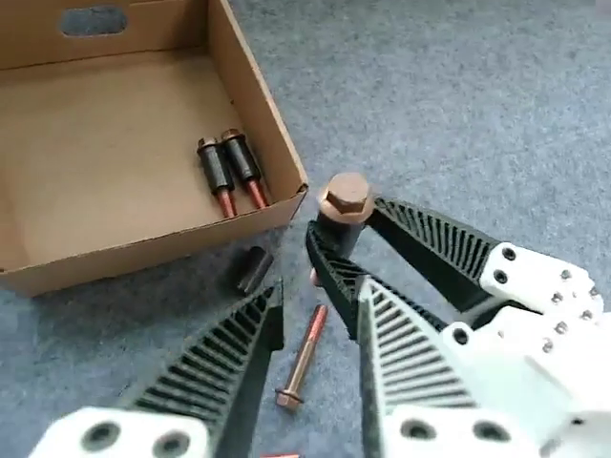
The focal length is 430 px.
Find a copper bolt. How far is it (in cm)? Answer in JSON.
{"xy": [287, 398], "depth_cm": 27.3}
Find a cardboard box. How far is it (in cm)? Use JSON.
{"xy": [105, 195], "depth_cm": 29.8}
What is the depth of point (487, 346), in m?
0.154
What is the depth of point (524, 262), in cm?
17.6
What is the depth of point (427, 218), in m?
0.191
